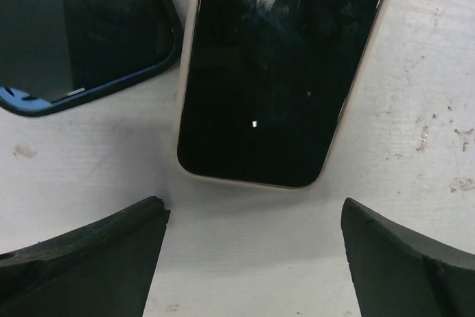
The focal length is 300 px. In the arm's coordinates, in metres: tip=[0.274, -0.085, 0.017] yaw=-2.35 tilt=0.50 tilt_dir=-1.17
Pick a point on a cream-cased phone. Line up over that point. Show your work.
Cream-cased phone: at (273, 89)
Spot straight below the gripper: (247, 192)
Offset right in the picture: about 0.010 m
Offset up in the picture: about 0.056 m
Picture right, in the arm's axes = (cos(yaw), sin(yaw)) = (cos(-2.35), sin(-2.35)) = (-0.703, -0.711)
Picture up, in the arm's axes = (-sin(yaw), cos(yaw)) = (0.711, -0.703)
Move = offset right * picture right + offset up * picture up = 0.010 * (-0.703, -0.711) + 0.056 * (0.711, -0.703) = (0.033, -0.046) m
Target = tip + move = (0.274, -0.085) + (0.033, -0.046) = (0.307, -0.131) m
Distance to move = sqrt(0.033^2 + (-0.046)^2) = 0.057 m
Already lined up (within 0.02 m)? 0.057 >= 0.02, so no
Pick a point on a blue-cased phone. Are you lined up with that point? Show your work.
Blue-cased phone: at (60, 56)
Spot straight below the gripper: (247, 192)
Offset right in the picture: about -0.069 m
Offset up in the picture: about 0.070 m
Picture right, in the arm's axes = (cos(yaw), sin(yaw)) = (cos(-2.35), sin(-2.35)) = (-0.703, -0.711)
Picture up, in the arm's axes = (-sin(yaw), cos(yaw)) = (0.711, -0.703)
Move = offset right * picture right + offset up * picture up = -0.069 * (-0.703, -0.711) + 0.070 * (0.711, -0.703) = (0.098, 0.000) m
Target = tip + move = (0.274, -0.085) + (0.098, 0.000) = (0.372, -0.085) m
Distance to move = sqrt(0.098^2 + 0.000^2) = 0.098 m
Lined up (within 0.02 m)? 0.098 >= 0.02, so no
